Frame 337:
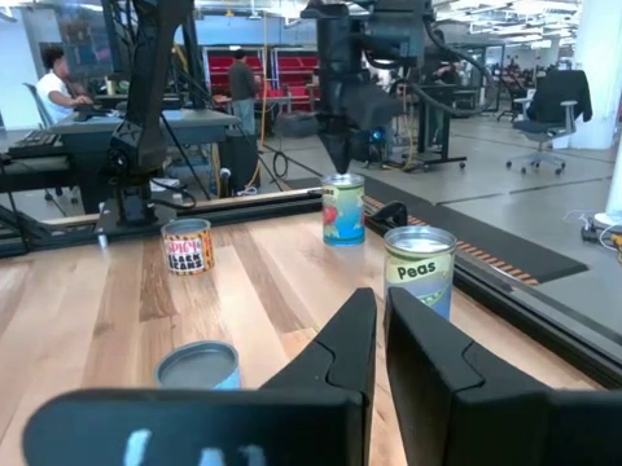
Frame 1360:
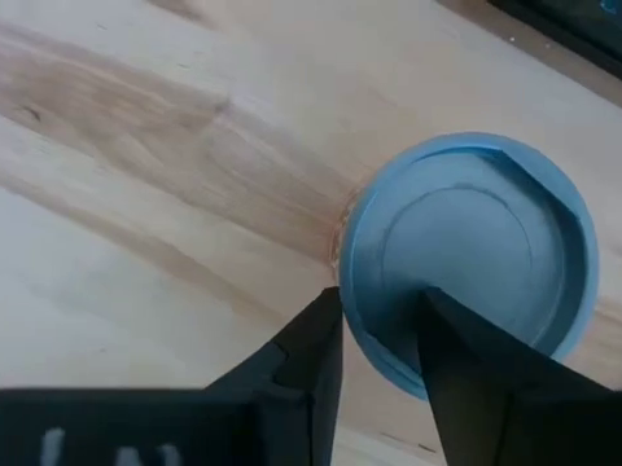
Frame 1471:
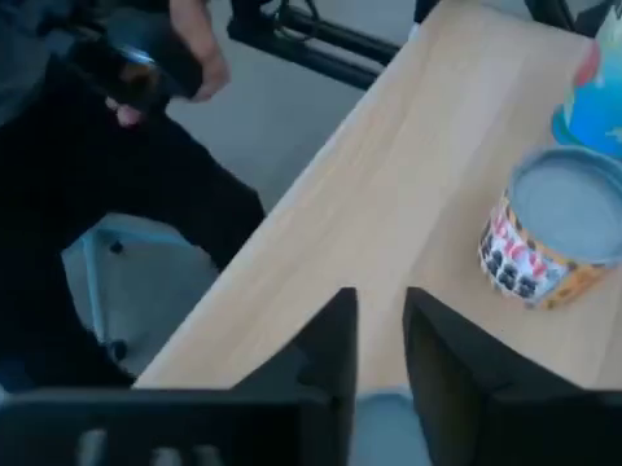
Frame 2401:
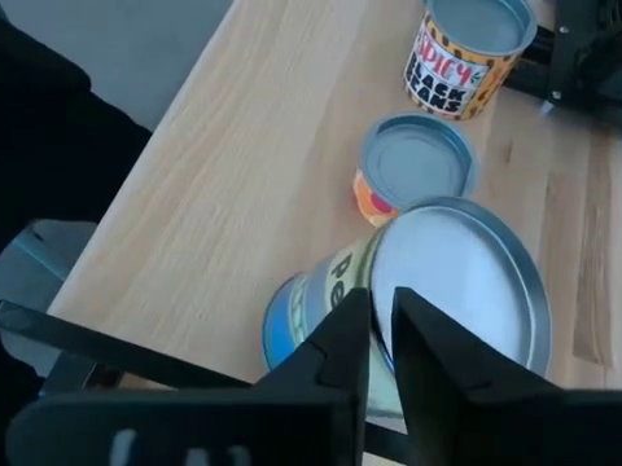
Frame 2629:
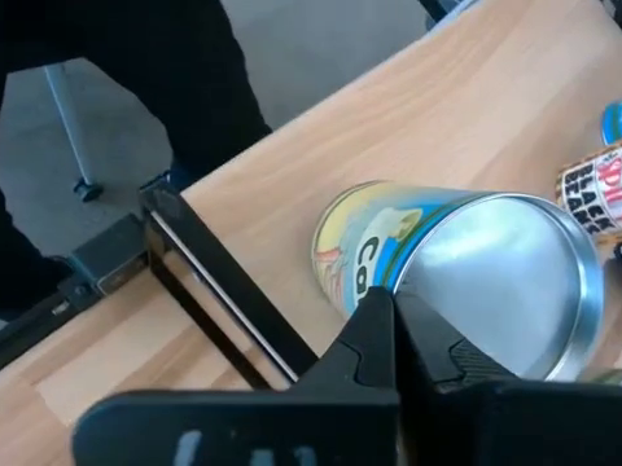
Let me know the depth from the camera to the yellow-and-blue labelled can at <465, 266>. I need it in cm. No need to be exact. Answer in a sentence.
The yellow-and-blue labelled can at <465, 266> appears at a camera distance of 13 centimetres.

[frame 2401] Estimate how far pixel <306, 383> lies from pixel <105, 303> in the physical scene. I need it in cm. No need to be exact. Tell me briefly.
The distance from pixel <105, 303> to pixel <306, 383> is 18 centimetres.

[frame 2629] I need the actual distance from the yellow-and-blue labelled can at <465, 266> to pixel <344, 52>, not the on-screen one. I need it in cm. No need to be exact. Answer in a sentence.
The distance from the yellow-and-blue labelled can at <465, 266> to pixel <344, 52> is 124 centimetres.

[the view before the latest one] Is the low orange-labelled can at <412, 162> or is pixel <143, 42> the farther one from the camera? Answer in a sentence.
Of the low orange-labelled can at <412, 162> and pixel <143, 42>, the camera is farther from pixel <143, 42>.

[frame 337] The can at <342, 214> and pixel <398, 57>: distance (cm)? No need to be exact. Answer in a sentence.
Taking depth into account, the can at <342, 214> and pixel <398, 57> are 24 centimetres apart.

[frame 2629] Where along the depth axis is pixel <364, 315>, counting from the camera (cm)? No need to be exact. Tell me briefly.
Measured from the camera, pixel <364, 315> is 8 centimetres away.

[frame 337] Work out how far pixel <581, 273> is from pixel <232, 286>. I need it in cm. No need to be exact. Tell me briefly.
The distance of pixel <581, 273> from pixel <232, 286> is about 235 centimetres.

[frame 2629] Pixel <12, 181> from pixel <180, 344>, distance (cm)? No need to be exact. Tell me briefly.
Pixel <12, 181> and pixel <180, 344> are 85 centimetres apart.

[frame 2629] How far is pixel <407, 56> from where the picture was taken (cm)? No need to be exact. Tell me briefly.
Pixel <407, 56> has a depth from the camera of 24 centimetres.

